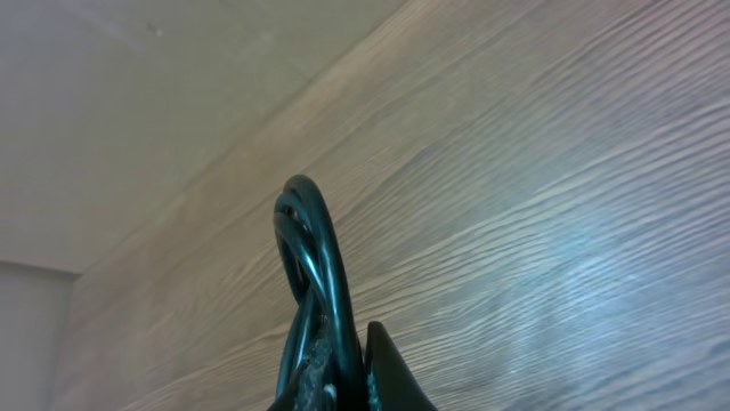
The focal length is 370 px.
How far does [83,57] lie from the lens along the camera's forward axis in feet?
1.721

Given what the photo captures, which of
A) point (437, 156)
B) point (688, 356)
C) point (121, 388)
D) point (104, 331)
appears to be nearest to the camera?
point (688, 356)

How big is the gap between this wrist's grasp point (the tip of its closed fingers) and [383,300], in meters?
0.337

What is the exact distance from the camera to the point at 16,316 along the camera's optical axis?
86.6cm

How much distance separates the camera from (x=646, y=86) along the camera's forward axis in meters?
0.337

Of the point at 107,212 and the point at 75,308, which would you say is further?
the point at 75,308

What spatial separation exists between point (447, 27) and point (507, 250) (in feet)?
1.041

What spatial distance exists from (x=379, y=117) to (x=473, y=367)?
335 millimetres

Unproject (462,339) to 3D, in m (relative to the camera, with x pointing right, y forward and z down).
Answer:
(0.098, 0.359, 0.132)

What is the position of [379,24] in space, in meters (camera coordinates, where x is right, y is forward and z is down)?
(0.028, 0.585, -0.284)

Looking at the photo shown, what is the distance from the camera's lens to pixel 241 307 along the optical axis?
0.559 meters

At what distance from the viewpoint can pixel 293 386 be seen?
6.2 centimetres

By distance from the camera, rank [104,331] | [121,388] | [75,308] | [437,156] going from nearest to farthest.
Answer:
[437,156], [121,388], [104,331], [75,308]

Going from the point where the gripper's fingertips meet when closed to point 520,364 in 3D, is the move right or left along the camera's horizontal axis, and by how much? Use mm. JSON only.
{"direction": "right", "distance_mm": 140}

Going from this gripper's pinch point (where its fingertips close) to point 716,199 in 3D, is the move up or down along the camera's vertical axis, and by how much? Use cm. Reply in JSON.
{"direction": "up", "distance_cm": 3.8}

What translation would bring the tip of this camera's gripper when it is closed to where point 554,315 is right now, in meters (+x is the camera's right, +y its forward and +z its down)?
(0.169, 0.226, 0.063)

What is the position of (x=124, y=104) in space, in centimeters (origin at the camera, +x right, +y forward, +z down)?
(-38.6, 59.8, -16.1)

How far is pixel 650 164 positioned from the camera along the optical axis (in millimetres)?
316

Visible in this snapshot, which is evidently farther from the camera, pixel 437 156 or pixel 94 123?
pixel 94 123

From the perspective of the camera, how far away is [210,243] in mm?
660

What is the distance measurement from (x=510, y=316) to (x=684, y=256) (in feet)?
0.465

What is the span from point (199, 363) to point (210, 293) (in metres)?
0.107

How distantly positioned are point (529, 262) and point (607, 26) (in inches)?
10.06

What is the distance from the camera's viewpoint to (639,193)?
31.4 centimetres

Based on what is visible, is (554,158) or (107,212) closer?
(554,158)

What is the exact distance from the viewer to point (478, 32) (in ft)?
1.535

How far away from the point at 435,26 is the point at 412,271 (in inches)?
13.41
